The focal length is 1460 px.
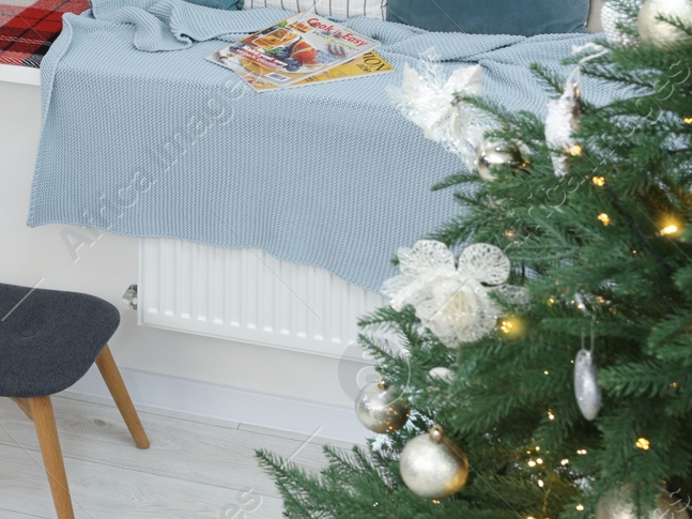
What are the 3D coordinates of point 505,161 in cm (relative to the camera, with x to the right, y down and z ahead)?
(13, -8, 122)

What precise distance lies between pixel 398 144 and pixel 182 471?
30.6 inches

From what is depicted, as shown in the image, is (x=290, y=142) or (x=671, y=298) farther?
(x=290, y=142)

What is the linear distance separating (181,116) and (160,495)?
0.71 m

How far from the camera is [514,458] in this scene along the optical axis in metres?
1.20

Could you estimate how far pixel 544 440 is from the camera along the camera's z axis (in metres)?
1.08

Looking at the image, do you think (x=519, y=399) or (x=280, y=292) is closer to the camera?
(x=519, y=399)

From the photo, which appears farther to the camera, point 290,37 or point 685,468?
point 290,37

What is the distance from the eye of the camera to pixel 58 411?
2924mm

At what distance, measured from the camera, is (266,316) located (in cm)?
270

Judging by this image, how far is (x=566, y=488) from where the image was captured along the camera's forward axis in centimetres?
116

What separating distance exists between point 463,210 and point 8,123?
0.95 meters

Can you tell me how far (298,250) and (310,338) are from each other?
0.65ft

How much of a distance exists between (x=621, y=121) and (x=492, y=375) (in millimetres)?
208

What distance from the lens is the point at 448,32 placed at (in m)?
2.73

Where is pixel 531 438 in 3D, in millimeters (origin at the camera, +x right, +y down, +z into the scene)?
(136, 132, 1132)

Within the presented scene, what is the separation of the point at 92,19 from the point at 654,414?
1899 millimetres

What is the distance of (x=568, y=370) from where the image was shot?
106 cm

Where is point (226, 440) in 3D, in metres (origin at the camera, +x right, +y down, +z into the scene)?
(-0.24, 0.35, 2.89)

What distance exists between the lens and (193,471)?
2785 mm

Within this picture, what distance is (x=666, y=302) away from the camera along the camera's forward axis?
1054mm
